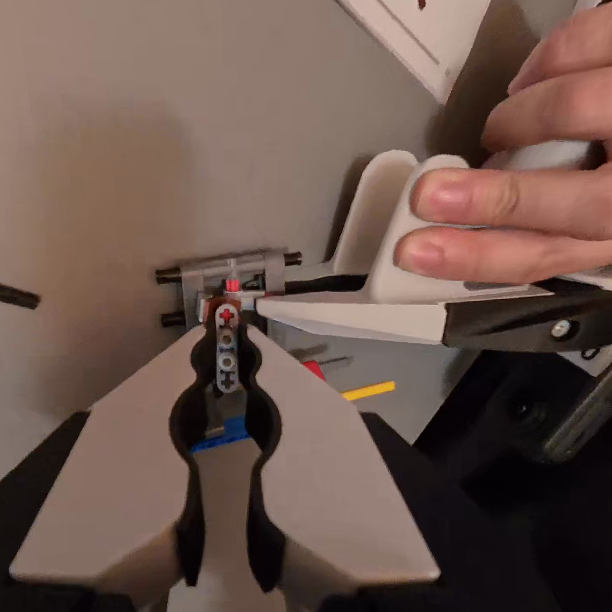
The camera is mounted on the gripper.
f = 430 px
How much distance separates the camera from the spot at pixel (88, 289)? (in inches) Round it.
5 in from the camera.

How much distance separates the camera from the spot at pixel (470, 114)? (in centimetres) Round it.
Looks like 23 cm.

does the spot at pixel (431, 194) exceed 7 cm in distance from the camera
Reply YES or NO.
YES

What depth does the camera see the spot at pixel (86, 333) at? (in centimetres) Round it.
Somewhere near 14 cm.

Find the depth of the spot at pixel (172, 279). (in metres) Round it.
The spot at pixel (172, 279) sits about 0.15 m away.

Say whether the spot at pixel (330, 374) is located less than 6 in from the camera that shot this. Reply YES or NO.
NO

